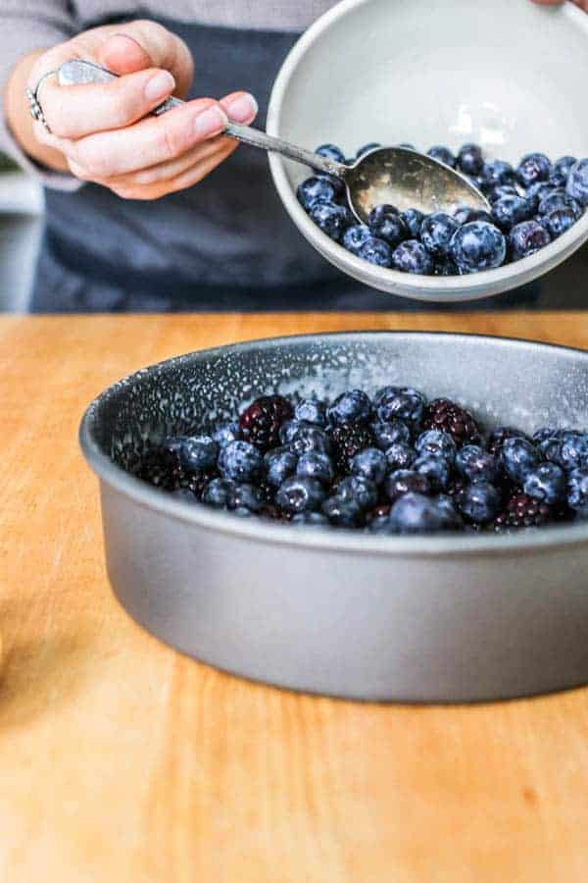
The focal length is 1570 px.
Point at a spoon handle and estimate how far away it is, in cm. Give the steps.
Pixel: (232, 129)
Edge pixels: (62, 66), (344, 172)
Size in the image = sqrt((344 - 62)**2 + (172 - 66)**2) = 301 px
Physical size ~ 12.5 cm
Distance from the camera = focal length * physical size / size in the image = 1570 * 12.5 / 301 = 65.2 cm
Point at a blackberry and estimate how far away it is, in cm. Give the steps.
Pixel: (522, 513)
Edge pixels: (494, 519), (550, 508)
Size in the image = sqrt((550 - 494)**2 + (519 - 508)**2) = 57 px
Physical size ~ 1.9 cm
Distance from the camera = focal length * physical size / size in the image = 1570 * 1.9 / 57 = 52.3 cm
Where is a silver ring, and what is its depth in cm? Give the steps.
Pixel: (36, 102)
Edge pixels: (37, 121), (43, 74)
Size in the image = sqrt((43 - 37)**2 + (121 - 74)**2) = 47 px
Physical size ~ 2.0 cm
Distance from the camera = focal length * physical size / size in the image = 1570 * 2.0 / 47 = 66.8 cm
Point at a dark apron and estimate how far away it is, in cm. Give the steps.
Pixel: (200, 225)
Edge pixels: (35, 280), (533, 291)
Size in the image = sqrt((533 - 35)**2 + (291 - 280)**2) = 498 px
Physical size ~ 27.6 cm
Distance from the camera = focal length * physical size / size in the image = 1570 * 27.6 / 498 = 87.0 cm
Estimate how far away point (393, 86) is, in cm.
71.0
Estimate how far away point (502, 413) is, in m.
0.608
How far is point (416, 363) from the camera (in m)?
0.607
